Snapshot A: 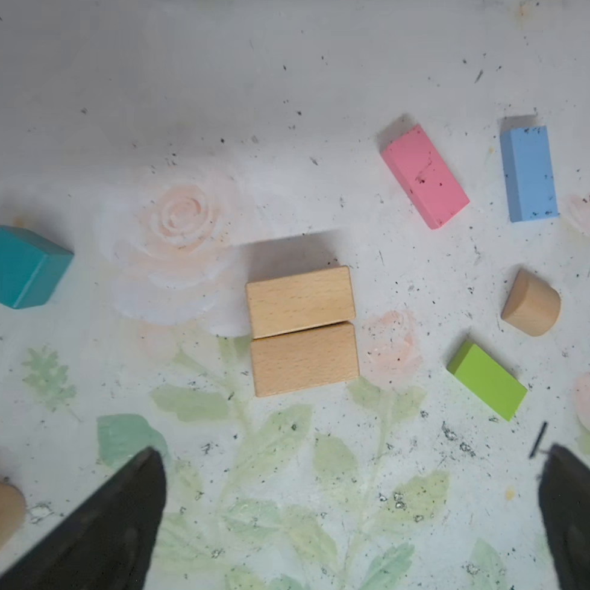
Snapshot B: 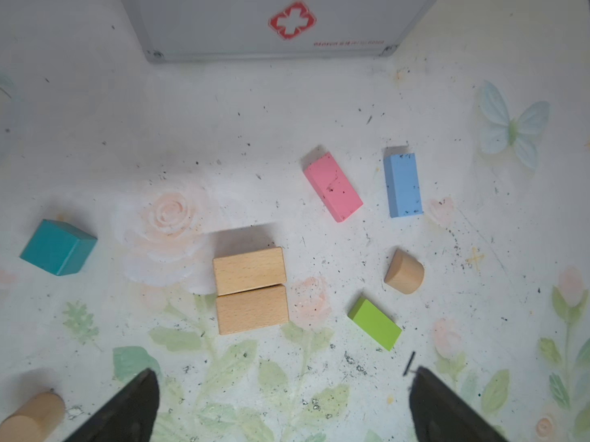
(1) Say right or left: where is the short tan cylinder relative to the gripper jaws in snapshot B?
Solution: right
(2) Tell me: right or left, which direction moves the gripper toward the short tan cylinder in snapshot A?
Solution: right
